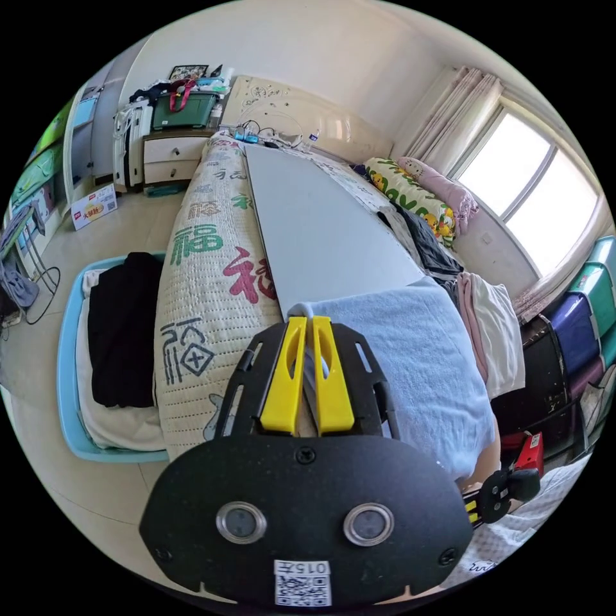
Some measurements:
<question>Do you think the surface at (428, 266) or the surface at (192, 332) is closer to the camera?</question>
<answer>surface at (192, 332)</answer>
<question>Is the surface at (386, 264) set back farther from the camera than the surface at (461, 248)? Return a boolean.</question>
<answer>false</answer>
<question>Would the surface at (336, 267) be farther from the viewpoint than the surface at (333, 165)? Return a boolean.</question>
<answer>false</answer>
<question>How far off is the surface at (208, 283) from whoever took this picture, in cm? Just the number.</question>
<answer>21.6</answer>
